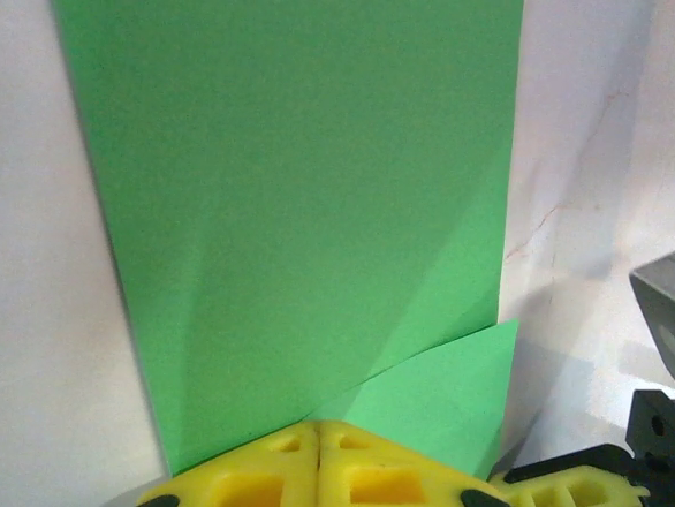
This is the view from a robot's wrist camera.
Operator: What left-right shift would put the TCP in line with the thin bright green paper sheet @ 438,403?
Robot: Around 0.032 m right.
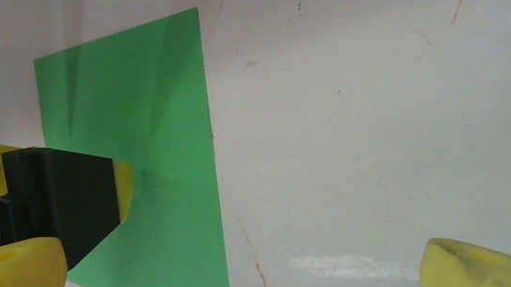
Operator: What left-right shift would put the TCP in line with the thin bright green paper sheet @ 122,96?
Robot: Around 0.079 m left.
